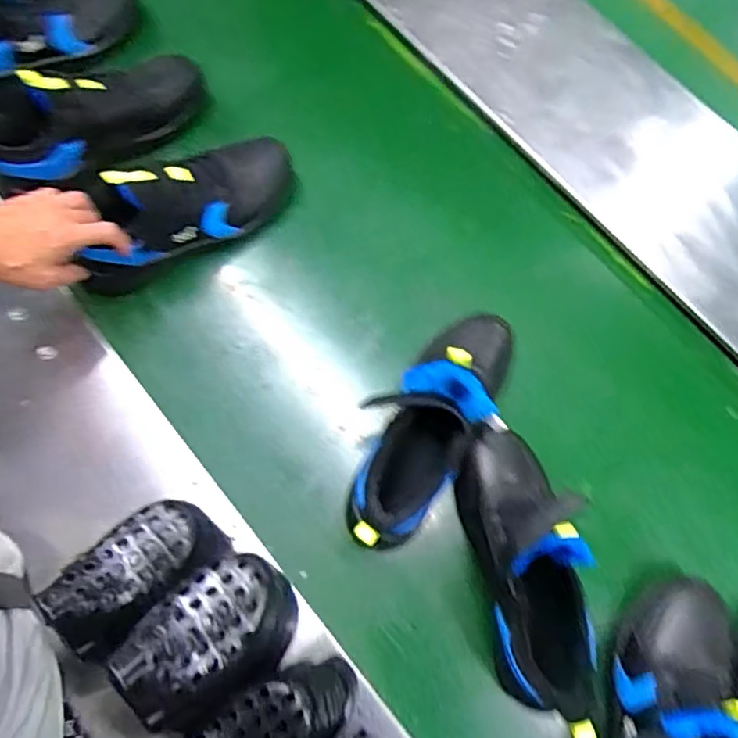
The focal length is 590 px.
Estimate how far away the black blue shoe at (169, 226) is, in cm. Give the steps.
Opposite edges: (80, 251), (285, 208)
Real size across the line of sight ≈ 25.1 cm
Size in the image = √((285 − 80)² + (251 − 208)²) = 209 px
Distance = focal length × real size ÷ size in the image = 590 × 25.1 ÷ 209 = 70.9 cm
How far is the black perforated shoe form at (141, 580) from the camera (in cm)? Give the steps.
Opposite edges: (58, 637), (204, 514)
Real size across the line of sight ≈ 15.9 cm
Size in the image = √((204 − 58)² + (637 − 514)²) = 191 px
Distance = focal length × real size ÷ size in the image = 590 × 15.9 ÷ 191 = 49.1 cm
